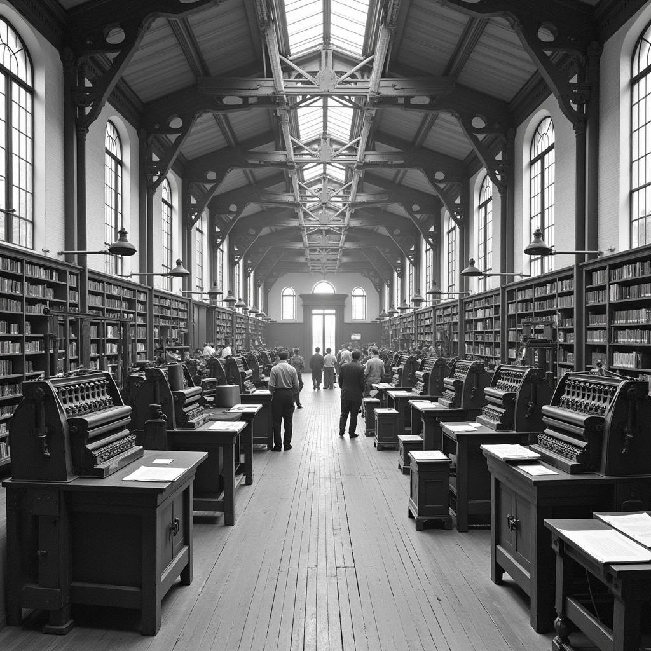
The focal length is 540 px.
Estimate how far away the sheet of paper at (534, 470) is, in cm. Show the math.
Edges: (516, 466), (558, 474)
True size ≈ 22.1 cm
Apparent size = √((558 - 516)² + (474 - 466)²) = 43 px
Depth = focal length × true size / apparent size = 540 × 22.1 / 43 = 277.5 cm
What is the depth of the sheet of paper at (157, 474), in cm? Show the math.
Edges: (122, 479), (184, 469)
True size ≈ 32.7 cm
Apparent size = √((184 - 122)² + (479 - 469)²) = 63 px
Depth = focal length × true size / apparent size = 540 × 32.7 / 63 = 280.3 cm
